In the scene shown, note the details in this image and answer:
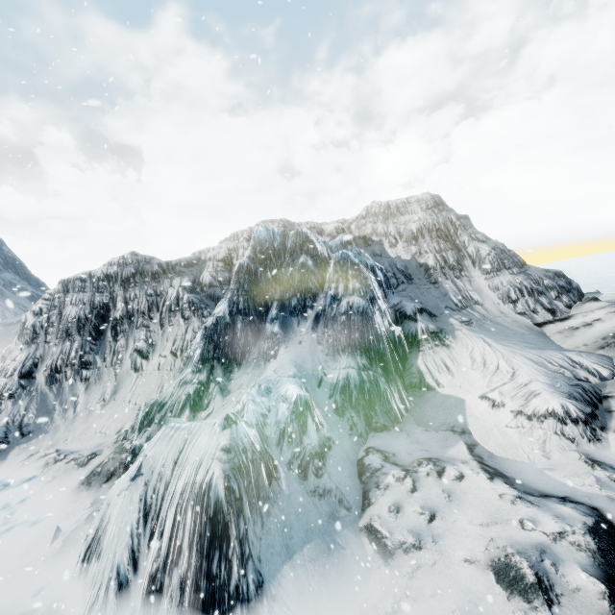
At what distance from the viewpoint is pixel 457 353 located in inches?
305

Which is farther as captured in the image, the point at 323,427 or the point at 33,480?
the point at 33,480

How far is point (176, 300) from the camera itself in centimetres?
1152

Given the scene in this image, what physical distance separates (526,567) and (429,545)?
986 millimetres

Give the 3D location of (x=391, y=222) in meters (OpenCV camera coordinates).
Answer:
(3.43, -3.47, 12.53)

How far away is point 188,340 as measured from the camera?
34.5ft

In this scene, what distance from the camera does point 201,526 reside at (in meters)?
3.84

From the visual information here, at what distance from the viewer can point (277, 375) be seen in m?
7.05

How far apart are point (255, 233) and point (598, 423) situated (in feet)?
33.1

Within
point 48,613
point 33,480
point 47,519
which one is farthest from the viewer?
point 33,480

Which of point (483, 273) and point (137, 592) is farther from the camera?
point (483, 273)

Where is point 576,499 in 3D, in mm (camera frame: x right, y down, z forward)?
(3565, 2545, 4082)

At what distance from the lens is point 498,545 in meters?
3.54

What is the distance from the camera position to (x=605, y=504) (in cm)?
402

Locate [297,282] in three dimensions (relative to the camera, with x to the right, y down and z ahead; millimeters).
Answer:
(-321, -811, 9789)

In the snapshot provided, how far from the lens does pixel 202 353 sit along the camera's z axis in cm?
820

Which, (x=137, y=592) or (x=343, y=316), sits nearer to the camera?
(x=137, y=592)

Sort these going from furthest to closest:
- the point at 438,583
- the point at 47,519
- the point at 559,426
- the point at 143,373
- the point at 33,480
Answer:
the point at 143,373 → the point at 33,480 → the point at 47,519 → the point at 559,426 → the point at 438,583

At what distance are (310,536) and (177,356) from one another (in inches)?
306

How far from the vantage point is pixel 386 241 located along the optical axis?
12.2 metres

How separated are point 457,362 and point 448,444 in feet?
8.45

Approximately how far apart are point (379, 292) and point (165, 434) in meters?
6.58

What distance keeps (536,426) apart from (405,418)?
2265 mm
